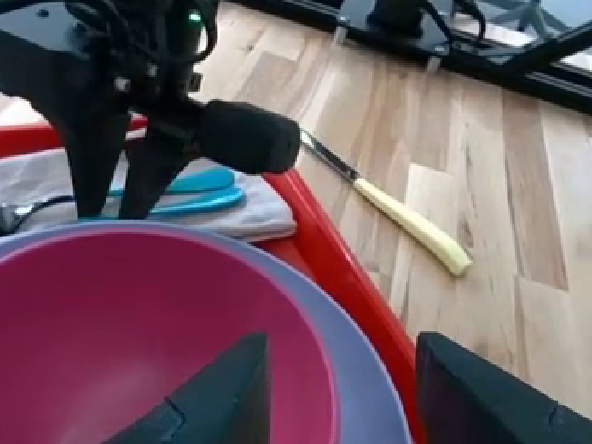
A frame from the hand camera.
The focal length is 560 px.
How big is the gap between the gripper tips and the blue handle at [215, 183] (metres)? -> Approx. 0.295 m.
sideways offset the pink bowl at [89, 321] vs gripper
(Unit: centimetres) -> Left 10.4 cm.
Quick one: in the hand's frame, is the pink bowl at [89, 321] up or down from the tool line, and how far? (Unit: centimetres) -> Down 5.1 cm.
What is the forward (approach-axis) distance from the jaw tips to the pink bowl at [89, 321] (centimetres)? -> Approx. 12.5 cm.
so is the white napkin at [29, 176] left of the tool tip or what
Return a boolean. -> True
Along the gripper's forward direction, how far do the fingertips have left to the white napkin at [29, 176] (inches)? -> Approx. 10.3 in.
